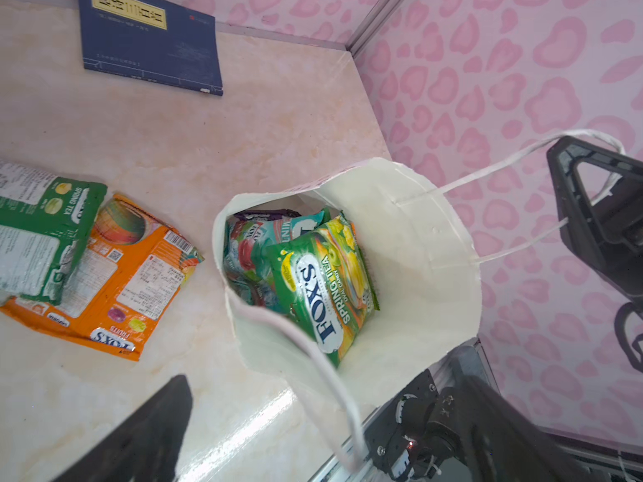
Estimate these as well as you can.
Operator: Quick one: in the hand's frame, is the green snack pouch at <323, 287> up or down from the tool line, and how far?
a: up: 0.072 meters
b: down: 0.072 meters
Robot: b
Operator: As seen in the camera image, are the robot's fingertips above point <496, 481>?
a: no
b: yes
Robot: b
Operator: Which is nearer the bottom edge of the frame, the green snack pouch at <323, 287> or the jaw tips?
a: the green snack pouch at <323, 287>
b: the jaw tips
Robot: b
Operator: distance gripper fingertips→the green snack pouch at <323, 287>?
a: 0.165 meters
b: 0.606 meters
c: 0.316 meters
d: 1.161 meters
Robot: a
